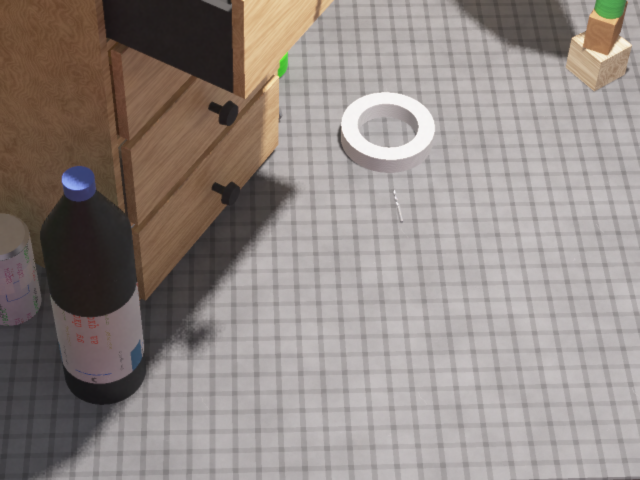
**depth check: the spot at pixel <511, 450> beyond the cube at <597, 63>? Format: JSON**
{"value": false}

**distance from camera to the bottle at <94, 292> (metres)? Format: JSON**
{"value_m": 1.45}

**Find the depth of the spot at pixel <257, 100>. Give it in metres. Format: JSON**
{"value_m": 1.72}

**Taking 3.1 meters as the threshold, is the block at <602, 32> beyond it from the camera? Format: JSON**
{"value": false}

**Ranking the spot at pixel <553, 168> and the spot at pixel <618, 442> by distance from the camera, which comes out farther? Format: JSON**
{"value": "spot at pixel <553, 168>"}

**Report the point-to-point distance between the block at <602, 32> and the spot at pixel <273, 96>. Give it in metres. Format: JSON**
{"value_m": 0.43}

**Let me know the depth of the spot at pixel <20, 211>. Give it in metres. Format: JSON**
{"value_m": 1.65}

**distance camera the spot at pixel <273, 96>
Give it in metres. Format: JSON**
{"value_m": 1.75}

